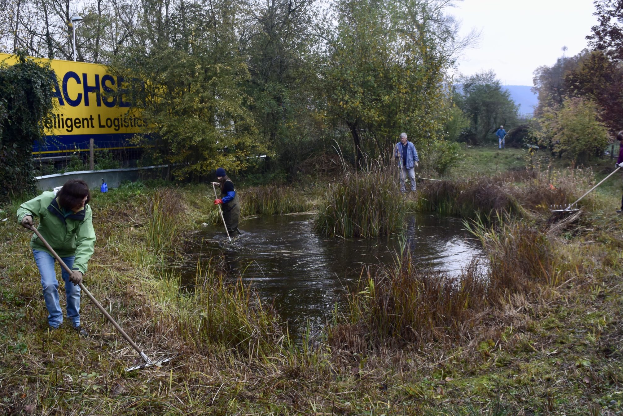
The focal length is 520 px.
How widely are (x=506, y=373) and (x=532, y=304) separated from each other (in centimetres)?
174

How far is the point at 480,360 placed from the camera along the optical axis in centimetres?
444

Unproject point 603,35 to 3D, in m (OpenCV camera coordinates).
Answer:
(7.55, -4.47, 13.49)

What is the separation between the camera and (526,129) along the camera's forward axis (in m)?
28.9

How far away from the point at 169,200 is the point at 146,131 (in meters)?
4.31

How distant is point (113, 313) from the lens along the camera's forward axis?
18.0ft

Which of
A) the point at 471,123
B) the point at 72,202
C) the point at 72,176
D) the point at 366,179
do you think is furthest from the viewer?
the point at 471,123

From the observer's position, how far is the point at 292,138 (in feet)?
56.2

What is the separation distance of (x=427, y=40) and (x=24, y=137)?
494 inches

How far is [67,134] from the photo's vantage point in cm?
1430

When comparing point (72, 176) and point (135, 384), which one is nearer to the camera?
point (135, 384)

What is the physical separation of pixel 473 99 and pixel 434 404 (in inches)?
1203

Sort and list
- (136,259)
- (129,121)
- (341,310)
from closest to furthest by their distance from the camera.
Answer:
(341,310), (136,259), (129,121)

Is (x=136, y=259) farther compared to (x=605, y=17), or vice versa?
(x=605, y=17)

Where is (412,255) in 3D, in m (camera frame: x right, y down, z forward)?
(1.66, 0.78, 8.64)

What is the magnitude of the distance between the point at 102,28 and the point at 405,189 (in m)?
16.0

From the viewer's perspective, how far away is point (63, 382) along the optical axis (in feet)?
12.8

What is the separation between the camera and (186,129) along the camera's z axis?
14007mm

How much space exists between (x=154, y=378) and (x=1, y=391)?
3.52 feet

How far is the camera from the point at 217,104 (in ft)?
46.8

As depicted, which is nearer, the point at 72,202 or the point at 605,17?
the point at 72,202

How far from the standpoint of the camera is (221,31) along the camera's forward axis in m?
14.7

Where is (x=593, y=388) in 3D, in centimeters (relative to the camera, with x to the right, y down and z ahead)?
(194, 124, 365)
